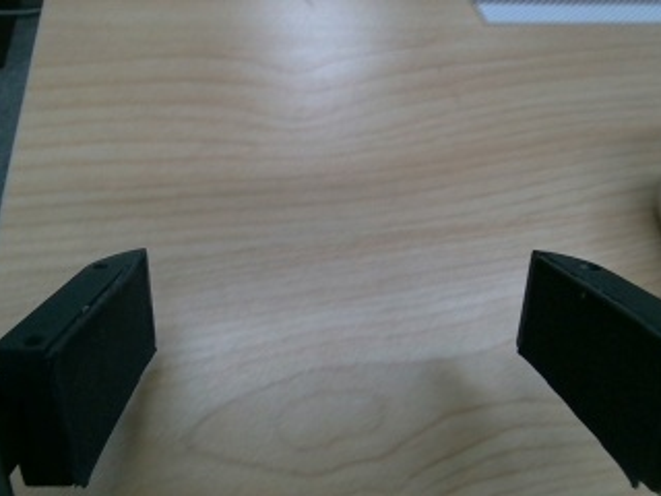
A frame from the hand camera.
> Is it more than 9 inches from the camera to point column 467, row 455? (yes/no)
No
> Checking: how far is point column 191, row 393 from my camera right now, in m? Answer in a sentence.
The camera sees point column 191, row 393 at a depth of 0.100 metres.
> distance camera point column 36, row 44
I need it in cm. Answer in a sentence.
Point column 36, row 44 lies at roughly 15.4 centimetres from the camera.
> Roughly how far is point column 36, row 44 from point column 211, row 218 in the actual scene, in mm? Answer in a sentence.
Measured point to point, point column 36, row 44 and point column 211, row 218 are 102 millimetres apart.
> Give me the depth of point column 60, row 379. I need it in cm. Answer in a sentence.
Measured from the camera, point column 60, row 379 is 5.8 centimetres away.
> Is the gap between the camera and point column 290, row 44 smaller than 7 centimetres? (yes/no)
No
